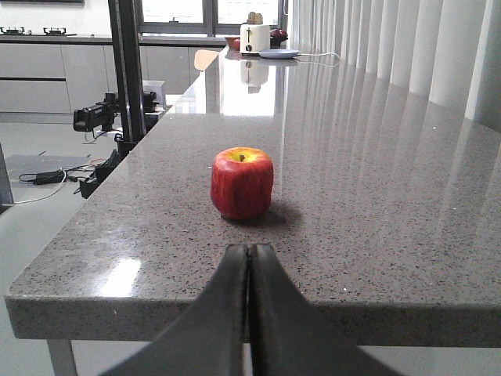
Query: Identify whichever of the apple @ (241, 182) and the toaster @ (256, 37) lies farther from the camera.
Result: toaster
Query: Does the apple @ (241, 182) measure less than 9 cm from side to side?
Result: Yes.
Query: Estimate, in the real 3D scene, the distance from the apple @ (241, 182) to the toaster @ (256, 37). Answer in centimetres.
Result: 202.8
